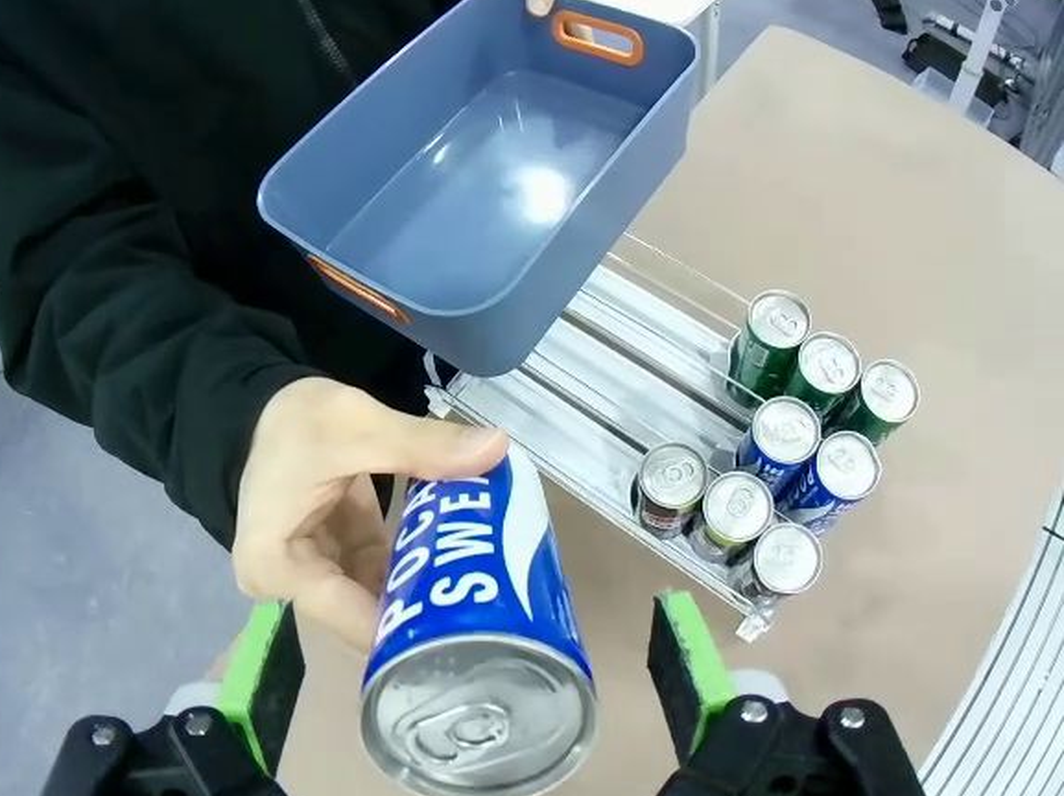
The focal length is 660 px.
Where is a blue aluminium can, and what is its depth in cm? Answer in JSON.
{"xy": [480, 697], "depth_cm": 13.4}
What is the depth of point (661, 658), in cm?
13.1
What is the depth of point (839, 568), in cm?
52.7
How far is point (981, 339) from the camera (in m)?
0.57
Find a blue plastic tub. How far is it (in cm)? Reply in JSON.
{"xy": [463, 190], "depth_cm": 47.9}
